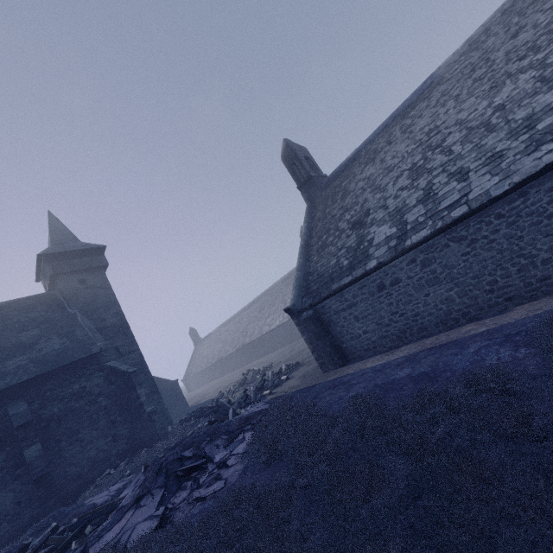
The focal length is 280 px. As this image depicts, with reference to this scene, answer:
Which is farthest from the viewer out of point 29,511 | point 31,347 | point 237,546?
point 31,347

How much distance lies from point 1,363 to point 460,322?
22.2 m

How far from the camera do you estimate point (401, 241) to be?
9133 mm

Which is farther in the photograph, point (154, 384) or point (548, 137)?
point (154, 384)

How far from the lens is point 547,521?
2355 millimetres

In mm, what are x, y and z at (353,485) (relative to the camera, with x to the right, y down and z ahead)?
(1049, 2830, 3750)

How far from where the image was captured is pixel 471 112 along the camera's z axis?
924cm

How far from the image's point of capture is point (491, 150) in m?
7.87

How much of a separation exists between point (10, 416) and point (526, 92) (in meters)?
24.1

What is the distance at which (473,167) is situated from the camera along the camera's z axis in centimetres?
812

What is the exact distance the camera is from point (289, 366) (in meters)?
17.5

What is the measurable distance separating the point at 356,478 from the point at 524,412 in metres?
2.29

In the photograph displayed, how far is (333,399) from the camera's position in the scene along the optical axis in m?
8.41

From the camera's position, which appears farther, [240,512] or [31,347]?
[31,347]

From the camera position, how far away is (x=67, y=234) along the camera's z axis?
22.4m

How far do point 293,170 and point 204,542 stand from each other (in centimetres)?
1740

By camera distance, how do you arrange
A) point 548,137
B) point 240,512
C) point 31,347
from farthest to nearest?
point 31,347
point 548,137
point 240,512

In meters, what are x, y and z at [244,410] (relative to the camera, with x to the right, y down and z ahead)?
(-1.40, 5.96, 12.27)

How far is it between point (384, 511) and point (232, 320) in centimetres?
5178

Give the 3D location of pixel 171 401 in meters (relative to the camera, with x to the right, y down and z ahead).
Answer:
(-11.01, 13.09, 28.98)

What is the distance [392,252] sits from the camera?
920cm

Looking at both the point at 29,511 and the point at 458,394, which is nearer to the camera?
the point at 458,394

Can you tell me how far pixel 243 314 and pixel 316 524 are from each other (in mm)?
47457
